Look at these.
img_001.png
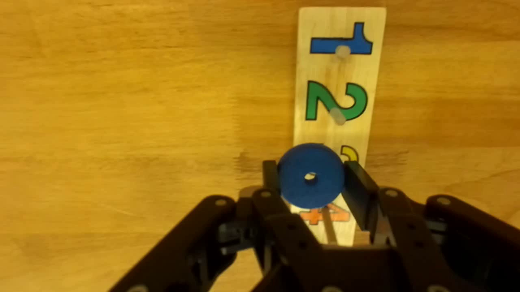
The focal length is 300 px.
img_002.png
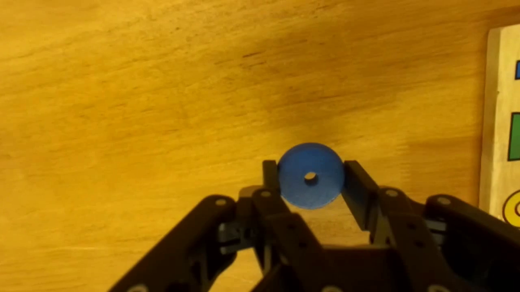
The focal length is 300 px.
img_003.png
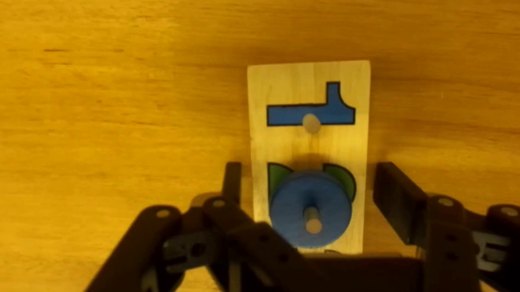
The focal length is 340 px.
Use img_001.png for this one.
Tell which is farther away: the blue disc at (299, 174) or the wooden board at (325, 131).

wooden board

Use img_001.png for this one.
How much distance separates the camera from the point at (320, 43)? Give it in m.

0.202

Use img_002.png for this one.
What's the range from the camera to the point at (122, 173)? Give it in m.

0.219

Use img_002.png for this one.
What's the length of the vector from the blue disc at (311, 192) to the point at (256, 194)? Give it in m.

0.048

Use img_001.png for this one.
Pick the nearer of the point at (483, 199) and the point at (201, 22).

point at (201, 22)

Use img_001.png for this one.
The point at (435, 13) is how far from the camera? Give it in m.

0.193

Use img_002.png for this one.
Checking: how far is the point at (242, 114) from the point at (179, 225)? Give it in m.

0.104

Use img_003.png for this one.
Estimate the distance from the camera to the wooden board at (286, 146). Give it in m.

0.167

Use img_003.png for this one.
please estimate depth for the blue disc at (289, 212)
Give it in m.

0.158

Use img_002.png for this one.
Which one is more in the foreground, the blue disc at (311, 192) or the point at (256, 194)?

point at (256, 194)

